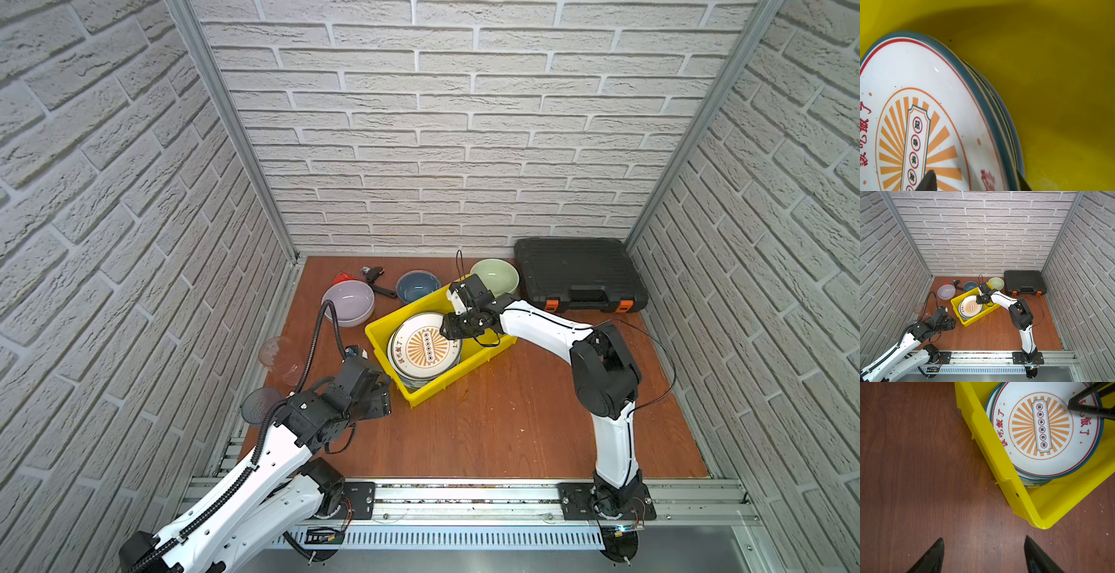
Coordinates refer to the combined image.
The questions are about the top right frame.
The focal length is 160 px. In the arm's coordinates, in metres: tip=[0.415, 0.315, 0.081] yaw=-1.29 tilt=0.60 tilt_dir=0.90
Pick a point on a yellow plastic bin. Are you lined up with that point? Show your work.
Yellow plastic bin: at (1101, 70)
Where the gripper would land, going straight down: (971, 176)
Error right in the image ~ 0.081 m
Error up in the image ~ 0.061 m
Image right, in the arm's axes = (cos(yaw), sin(yaw)) = (cos(-1.29), sin(-1.29)) = (0.277, -0.961)
Image up, in the arm's axes = (-sin(yaw), cos(yaw)) = (0.961, 0.277)
Move = error right * image right + error up * image up = 0.081 * (0.277, -0.961) + 0.061 * (0.961, 0.277) = (0.081, -0.061) m
Target = tip + move = (0.415, 0.315) + (0.081, -0.061) = (0.496, 0.254) m
Distance to move = sqrt(0.081**2 + (-0.061)**2) = 0.101 m
Lined up (within 0.02 m)? 0.101 >= 0.02, so no
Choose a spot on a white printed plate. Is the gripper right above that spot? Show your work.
White printed plate: at (912, 120)
Where the gripper would land, going straight down: (971, 176)
Error right in the image ~ -0.060 m
Error up in the image ~ 0.024 m
Image right, in the arm's axes = (cos(yaw), sin(yaw)) = (cos(-1.29), sin(-1.29)) = (0.277, -0.961)
Image up, in the arm's axes = (-sin(yaw), cos(yaw)) = (0.961, 0.277)
Move = error right * image right + error up * image up = -0.060 * (0.277, -0.961) + 0.024 * (0.961, 0.277) = (0.006, 0.064) m
Target = tip + move = (0.415, 0.315) + (0.006, 0.064) = (0.421, 0.379) m
Distance to move = sqrt(0.006**2 + 0.064**2) = 0.064 m
Lined up (within 0.02 m)? 0.064 >= 0.02, so no
